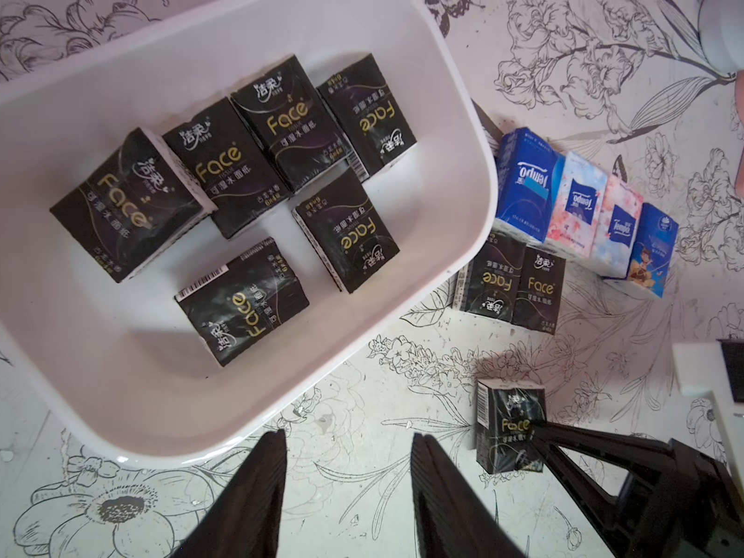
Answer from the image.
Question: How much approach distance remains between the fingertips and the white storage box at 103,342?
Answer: 72 millimeters.

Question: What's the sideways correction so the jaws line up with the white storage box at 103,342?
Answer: Best guess: 132 millimeters to the left.

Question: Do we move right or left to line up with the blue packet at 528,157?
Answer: I'm going with right.

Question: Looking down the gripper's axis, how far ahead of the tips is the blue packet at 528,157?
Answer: I'd say 191 millimeters.

